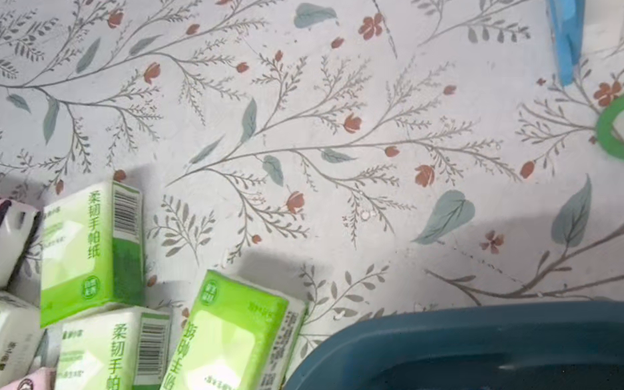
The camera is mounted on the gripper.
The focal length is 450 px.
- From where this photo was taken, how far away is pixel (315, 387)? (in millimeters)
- 162 millimeters
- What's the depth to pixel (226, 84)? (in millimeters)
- 321 millimeters
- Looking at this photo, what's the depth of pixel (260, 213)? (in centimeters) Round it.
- 27 centimeters
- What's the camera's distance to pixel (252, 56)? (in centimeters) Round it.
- 32 centimeters
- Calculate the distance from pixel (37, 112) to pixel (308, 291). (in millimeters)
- 291 millimeters
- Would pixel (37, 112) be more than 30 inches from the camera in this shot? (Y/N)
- N
